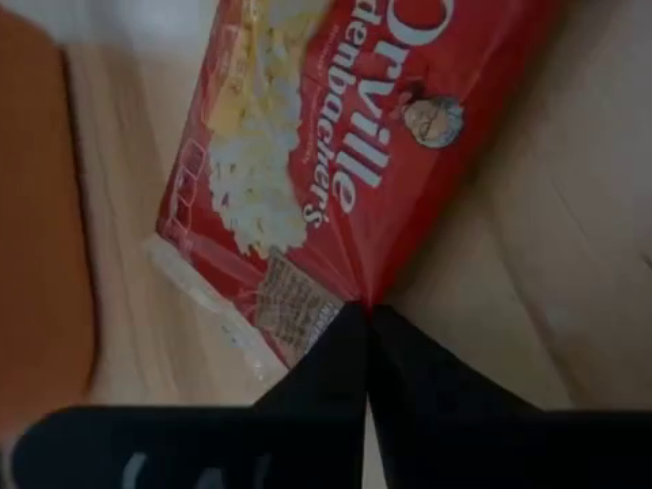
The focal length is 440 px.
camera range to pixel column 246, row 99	129 mm
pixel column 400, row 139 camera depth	97 mm
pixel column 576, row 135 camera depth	86 mm
